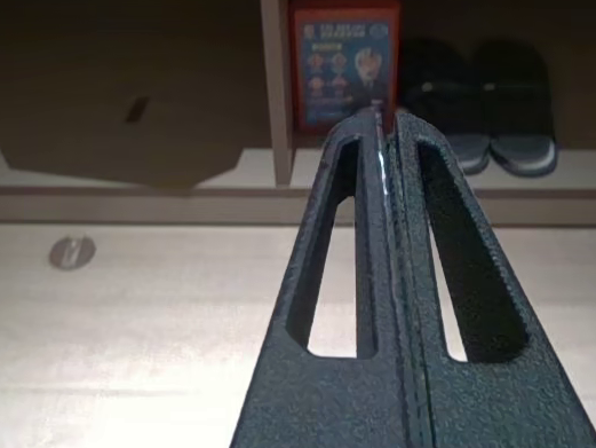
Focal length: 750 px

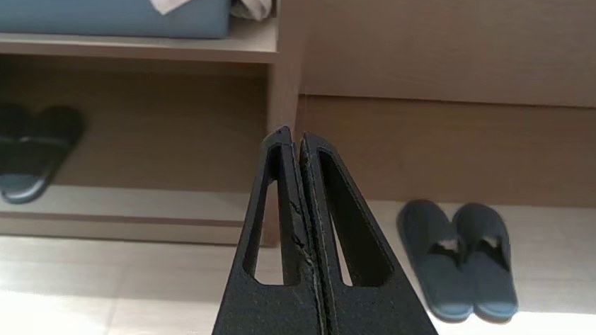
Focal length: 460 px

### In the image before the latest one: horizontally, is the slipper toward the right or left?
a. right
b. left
a. right

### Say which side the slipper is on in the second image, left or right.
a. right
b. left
a. right

